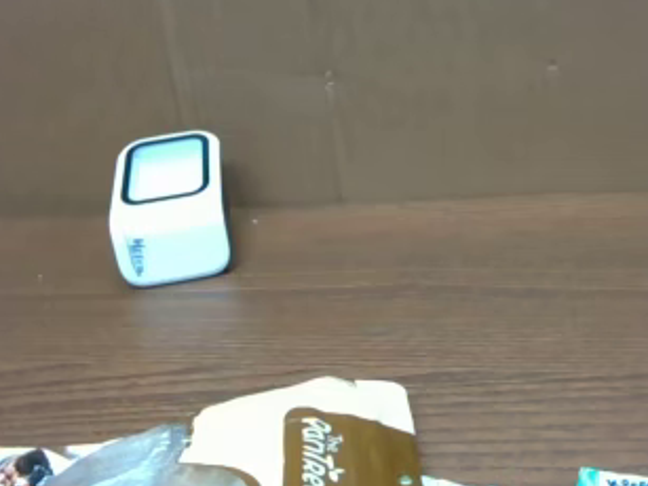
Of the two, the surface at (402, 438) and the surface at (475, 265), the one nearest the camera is the surface at (402, 438).
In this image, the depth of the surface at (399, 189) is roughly 641 mm.
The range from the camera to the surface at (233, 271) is 565 mm.
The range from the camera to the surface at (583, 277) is 478 mm.
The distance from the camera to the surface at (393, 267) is 532 mm.
